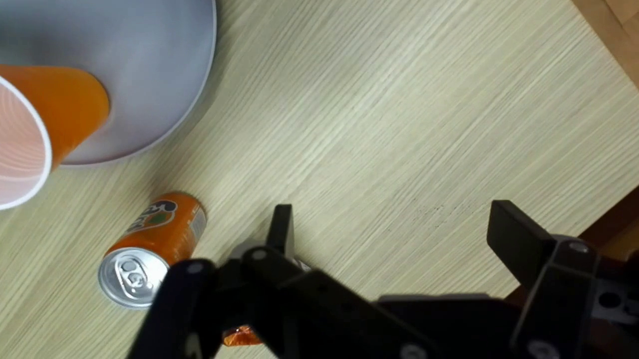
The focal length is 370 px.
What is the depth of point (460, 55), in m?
0.336
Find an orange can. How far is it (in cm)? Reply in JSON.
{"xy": [159, 239], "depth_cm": 27.8}
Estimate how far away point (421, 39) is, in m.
0.329
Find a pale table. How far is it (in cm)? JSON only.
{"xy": [399, 130], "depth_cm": 35.5}
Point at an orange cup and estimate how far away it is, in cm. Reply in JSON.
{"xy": [65, 109], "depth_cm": 24.3}
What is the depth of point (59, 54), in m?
0.308
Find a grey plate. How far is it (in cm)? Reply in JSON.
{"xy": [159, 80], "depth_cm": 32.0}
